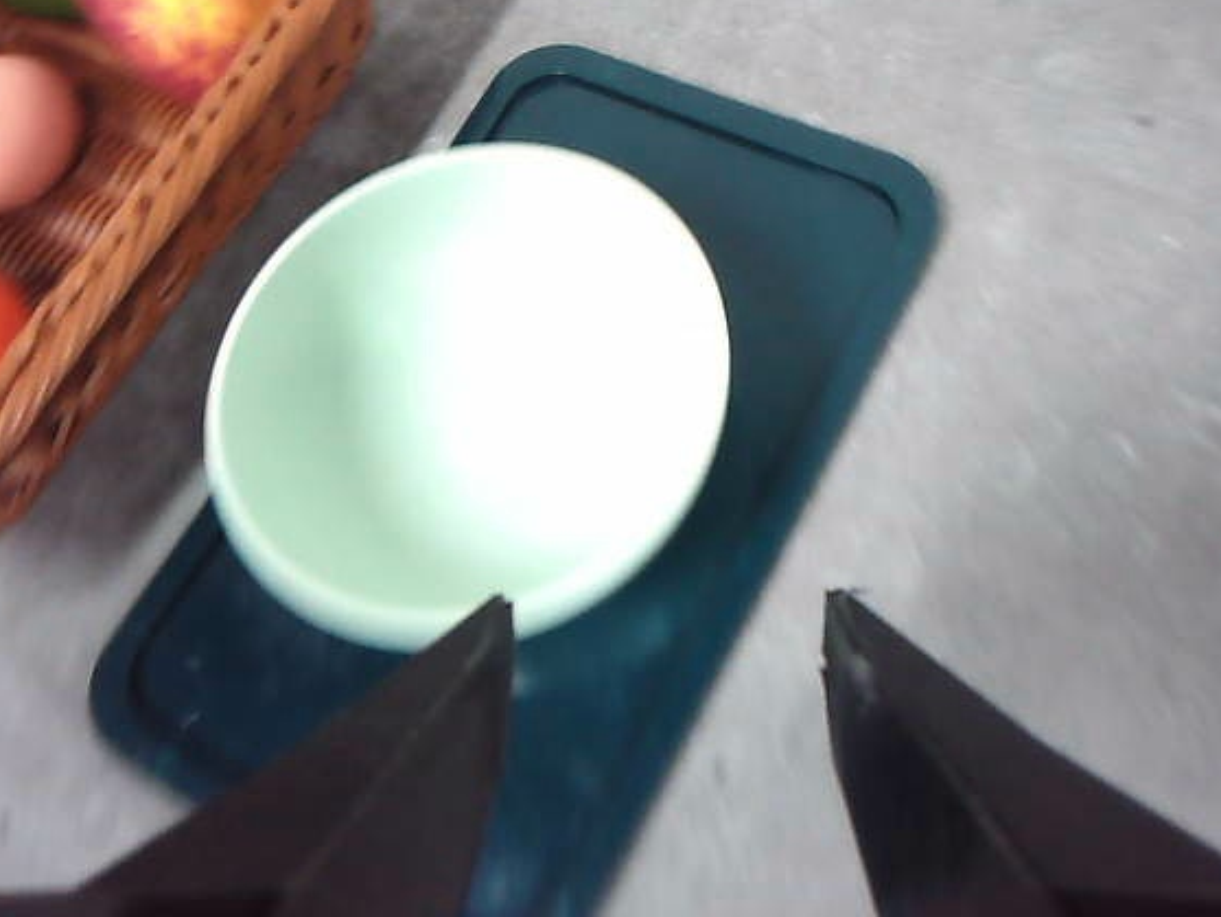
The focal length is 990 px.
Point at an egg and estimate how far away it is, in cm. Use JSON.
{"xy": [12, 106], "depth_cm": 33.0}
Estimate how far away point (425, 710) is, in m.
0.093
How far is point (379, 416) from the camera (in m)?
0.291
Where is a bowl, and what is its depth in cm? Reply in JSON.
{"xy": [467, 392], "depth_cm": 30.0}
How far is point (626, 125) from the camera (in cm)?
33.9
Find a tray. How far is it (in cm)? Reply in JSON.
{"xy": [812, 222], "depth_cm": 31.5}
